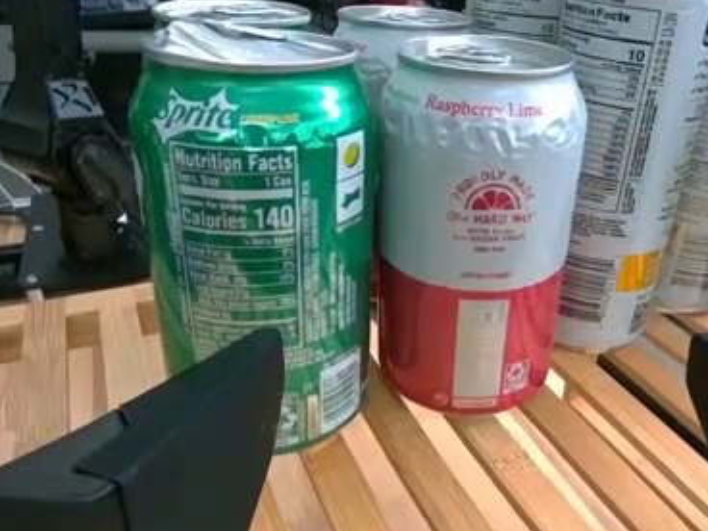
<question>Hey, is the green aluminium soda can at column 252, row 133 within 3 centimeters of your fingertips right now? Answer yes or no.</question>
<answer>No.</answer>
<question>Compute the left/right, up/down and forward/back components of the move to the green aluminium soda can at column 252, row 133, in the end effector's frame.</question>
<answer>5.6 centimeters left; 2.9 centimeters up; 5.1 centimeters forward.</answer>
